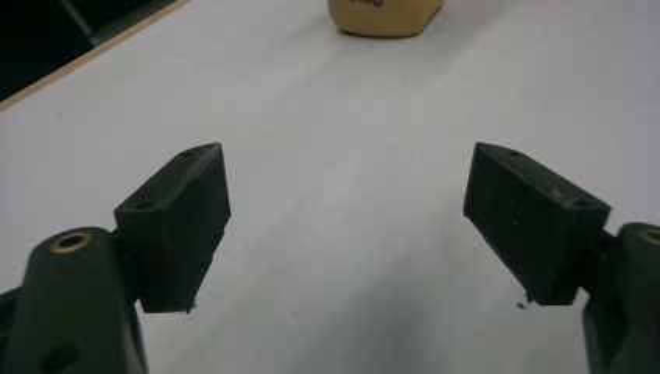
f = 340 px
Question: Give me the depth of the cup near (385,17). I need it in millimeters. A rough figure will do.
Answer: 230 mm.

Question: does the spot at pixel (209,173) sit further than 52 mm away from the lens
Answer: Yes.

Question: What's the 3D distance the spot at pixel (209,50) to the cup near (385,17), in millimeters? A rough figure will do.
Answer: 161 mm.

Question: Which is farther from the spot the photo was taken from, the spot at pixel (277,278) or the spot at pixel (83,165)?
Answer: The spot at pixel (83,165).

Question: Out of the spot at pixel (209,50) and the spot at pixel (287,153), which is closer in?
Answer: The spot at pixel (287,153).

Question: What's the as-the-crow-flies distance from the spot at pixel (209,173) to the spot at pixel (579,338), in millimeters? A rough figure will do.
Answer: 124 mm.

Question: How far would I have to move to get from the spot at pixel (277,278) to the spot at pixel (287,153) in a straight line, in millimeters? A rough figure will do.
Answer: 74 mm.

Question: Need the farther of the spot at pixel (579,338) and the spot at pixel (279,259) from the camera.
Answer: The spot at pixel (279,259).

